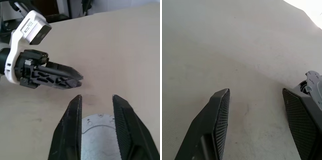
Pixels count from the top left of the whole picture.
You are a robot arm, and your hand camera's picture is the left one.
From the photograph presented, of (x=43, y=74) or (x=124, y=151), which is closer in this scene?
(x=124, y=151)

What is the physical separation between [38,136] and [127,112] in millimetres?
166

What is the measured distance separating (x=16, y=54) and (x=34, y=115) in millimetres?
105

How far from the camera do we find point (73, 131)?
0.212 feet

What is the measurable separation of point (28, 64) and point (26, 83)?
0.032 metres

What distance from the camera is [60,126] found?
2.76 inches

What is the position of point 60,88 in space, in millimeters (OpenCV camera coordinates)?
(-32, 14, 216)

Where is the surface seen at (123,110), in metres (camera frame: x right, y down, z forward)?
(0.026, 0.018, 0.077)

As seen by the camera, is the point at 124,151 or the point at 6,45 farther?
the point at 6,45

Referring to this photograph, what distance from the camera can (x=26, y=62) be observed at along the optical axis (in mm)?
193

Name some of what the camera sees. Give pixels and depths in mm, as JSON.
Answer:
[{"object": "lid", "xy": [98, 133], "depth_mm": 139}]

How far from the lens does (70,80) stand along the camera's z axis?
8.05 inches

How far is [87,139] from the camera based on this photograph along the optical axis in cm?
14.2

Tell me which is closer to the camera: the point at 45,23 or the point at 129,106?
the point at 129,106

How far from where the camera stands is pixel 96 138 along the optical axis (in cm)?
13.9

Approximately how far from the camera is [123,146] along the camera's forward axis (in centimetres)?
6.9

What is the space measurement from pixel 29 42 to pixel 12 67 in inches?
1.75

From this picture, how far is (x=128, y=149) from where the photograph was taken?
0.206ft
